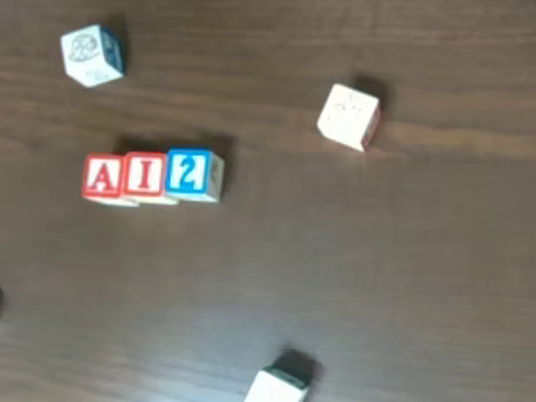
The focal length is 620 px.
Does nudging the cube located at (351,112) on its left side, as the camera sees it, move it closer or farther, relative to the red-and-white block located at (103,190)?
farther

Would pulling the red-and-white block located at (103,190) toward the cube located at (351,112) mean dragging it to the left in the image?
no

